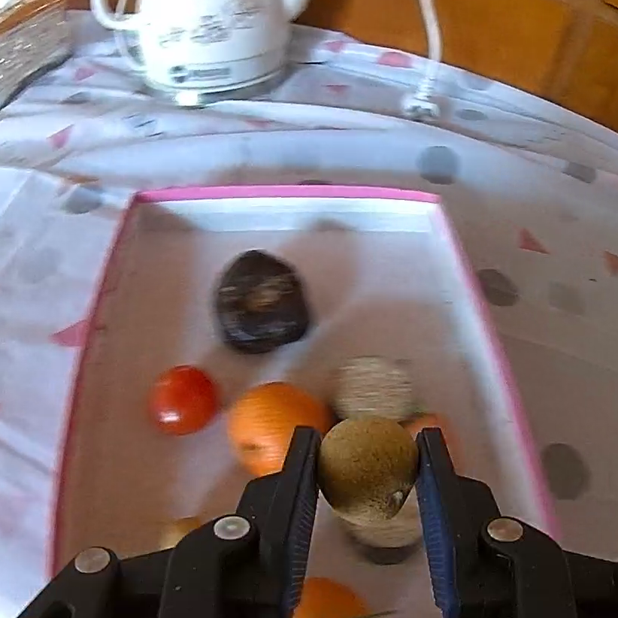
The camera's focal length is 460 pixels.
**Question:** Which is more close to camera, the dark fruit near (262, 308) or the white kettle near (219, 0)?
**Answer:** dark fruit

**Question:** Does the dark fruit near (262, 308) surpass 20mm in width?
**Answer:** Yes

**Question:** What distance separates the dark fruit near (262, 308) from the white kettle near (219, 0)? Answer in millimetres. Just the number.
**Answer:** 290

